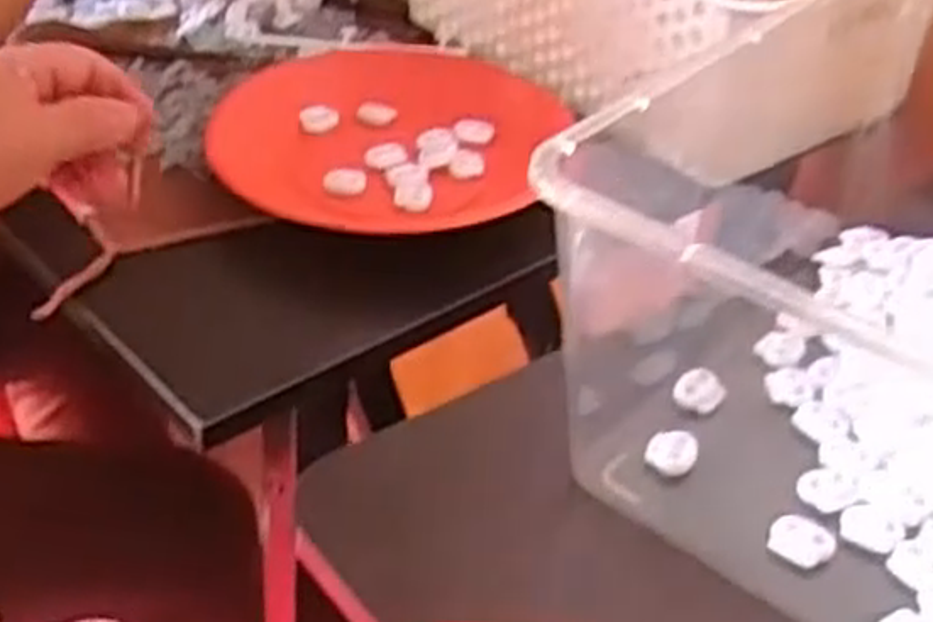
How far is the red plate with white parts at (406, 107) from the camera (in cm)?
70.7
